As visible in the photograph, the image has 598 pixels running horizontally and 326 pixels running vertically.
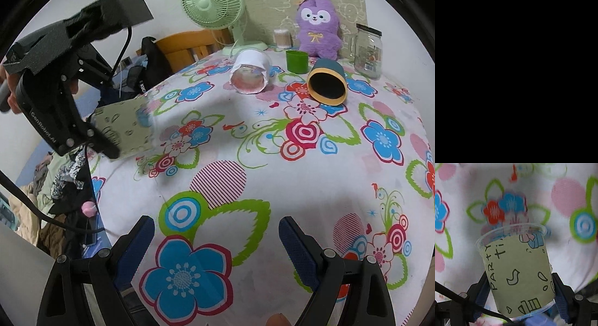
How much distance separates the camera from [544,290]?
0.083 m

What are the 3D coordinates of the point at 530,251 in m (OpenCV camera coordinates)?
(0.011, 0.005, 0.089)

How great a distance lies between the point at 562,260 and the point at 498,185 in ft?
0.501

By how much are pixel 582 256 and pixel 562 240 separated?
45 mm

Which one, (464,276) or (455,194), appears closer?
(455,194)

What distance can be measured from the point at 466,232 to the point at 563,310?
0.182 meters

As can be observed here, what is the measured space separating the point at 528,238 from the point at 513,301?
51 millimetres

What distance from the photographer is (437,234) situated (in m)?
0.201

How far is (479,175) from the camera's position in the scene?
6.37 inches

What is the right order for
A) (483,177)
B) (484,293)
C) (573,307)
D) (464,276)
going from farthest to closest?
(464,276) → (483,177) → (484,293) → (573,307)

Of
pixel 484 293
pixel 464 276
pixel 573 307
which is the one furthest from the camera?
pixel 464 276

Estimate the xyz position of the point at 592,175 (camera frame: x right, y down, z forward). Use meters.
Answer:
(0.119, -0.110, 0.131)

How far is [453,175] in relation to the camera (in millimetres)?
168

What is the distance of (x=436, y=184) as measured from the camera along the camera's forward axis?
178mm

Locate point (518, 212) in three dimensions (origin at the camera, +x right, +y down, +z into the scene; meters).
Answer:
(0.002, -0.047, 0.166)

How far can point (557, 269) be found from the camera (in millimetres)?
175

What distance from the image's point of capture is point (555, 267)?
175mm

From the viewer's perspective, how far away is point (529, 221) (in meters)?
0.166

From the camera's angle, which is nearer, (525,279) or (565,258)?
(525,279)

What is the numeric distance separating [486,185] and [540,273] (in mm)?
154

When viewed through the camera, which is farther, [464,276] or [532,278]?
[464,276]

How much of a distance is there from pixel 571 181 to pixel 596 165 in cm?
6.5

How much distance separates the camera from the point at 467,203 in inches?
6.94
